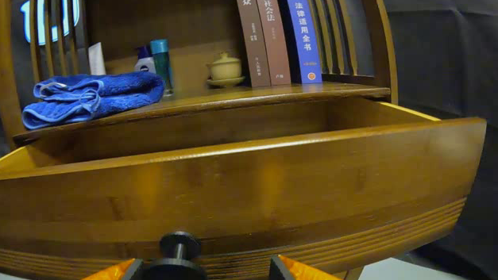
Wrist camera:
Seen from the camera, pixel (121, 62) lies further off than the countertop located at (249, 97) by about 10.5 in.
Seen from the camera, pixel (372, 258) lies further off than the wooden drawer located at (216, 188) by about 1.3 in.
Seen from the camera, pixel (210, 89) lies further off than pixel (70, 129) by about 10.8 in.
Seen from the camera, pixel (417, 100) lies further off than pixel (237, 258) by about 23.5 in.
